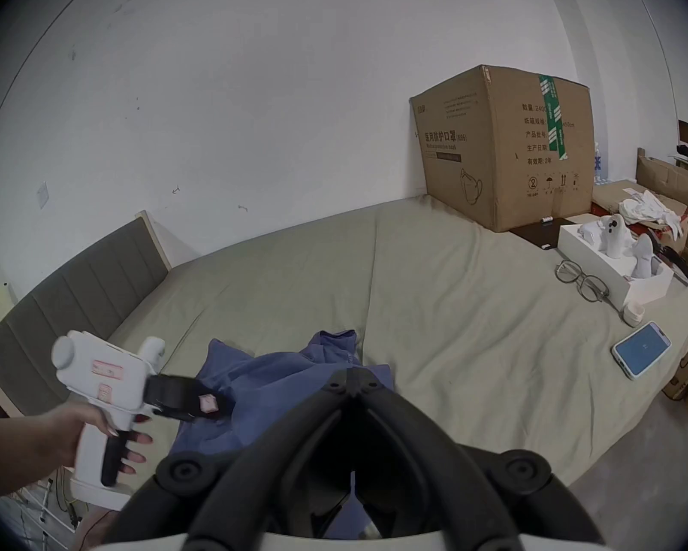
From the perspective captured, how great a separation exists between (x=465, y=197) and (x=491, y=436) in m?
0.78

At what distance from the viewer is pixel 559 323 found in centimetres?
30.7

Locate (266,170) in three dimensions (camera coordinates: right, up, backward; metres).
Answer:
(-0.368, 0.494, -1.046)

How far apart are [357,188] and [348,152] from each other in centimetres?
17.9

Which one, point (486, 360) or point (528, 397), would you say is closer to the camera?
point (528, 397)

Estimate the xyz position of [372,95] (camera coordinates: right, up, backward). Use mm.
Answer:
(127, 823, -914)

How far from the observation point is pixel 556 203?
1.927 feet

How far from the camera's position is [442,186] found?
3.110ft

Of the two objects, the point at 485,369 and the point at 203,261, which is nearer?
the point at 485,369

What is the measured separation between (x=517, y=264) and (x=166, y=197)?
59.70 inches

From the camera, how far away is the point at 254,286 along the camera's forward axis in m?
0.69

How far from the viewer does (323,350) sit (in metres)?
0.39

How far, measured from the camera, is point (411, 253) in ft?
2.10

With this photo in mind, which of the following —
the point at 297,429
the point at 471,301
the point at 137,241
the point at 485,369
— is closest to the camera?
the point at 297,429

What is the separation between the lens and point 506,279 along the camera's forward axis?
0.45 m

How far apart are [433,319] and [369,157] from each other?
908 millimetres

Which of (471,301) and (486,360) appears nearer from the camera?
(486,360)

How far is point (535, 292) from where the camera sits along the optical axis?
1.276 ft

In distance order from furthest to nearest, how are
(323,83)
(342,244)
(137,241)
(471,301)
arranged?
(137,241) → (323,83) → (342,244) → (471,301)

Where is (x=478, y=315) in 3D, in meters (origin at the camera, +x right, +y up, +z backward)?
(0.242, -0.072, -0.391)

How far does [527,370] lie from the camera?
0.27 meters

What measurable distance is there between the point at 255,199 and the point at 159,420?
1023 mm

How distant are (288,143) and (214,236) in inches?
24.25
